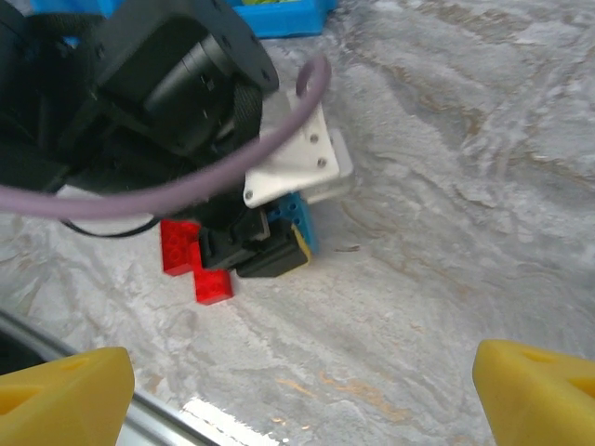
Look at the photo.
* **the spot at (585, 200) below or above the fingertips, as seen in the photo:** above
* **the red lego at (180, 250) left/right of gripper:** left
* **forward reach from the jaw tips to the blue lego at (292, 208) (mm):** 229
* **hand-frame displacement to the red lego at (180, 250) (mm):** 122 left; 113 down; 259 forward
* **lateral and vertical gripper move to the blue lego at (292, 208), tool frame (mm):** 6 left; 54 down
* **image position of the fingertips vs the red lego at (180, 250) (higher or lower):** lower
